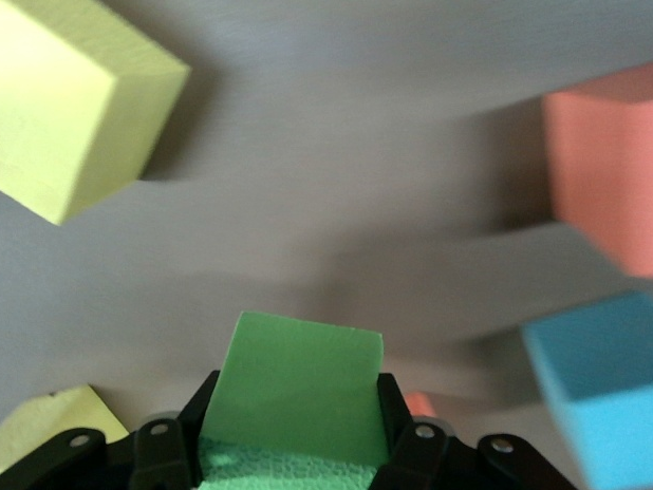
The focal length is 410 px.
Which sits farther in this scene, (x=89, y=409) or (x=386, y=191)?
(x=89, y=409)

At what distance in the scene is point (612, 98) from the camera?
137mm

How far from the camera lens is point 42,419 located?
0.256 metres

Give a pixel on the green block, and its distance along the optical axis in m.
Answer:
[299, 399], 0.130 m

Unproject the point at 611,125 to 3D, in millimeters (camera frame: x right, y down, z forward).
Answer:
(96, -40, 137)

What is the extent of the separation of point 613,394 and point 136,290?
0.792ft

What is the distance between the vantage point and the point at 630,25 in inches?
6.27

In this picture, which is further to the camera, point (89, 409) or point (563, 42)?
point (89, 409)

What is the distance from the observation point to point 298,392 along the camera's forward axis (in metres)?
0.132

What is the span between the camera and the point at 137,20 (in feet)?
0.572

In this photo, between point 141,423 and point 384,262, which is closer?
point 384,262

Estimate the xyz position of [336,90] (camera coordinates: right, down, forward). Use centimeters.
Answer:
(0.4, -6.8, 17.9)

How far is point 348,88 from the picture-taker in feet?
0.585

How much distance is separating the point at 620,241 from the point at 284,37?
0.503 feet

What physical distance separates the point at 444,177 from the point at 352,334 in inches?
3.42

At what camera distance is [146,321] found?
0.245 meters

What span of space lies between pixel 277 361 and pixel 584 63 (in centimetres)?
17.0

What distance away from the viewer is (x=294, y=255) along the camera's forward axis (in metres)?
0.216
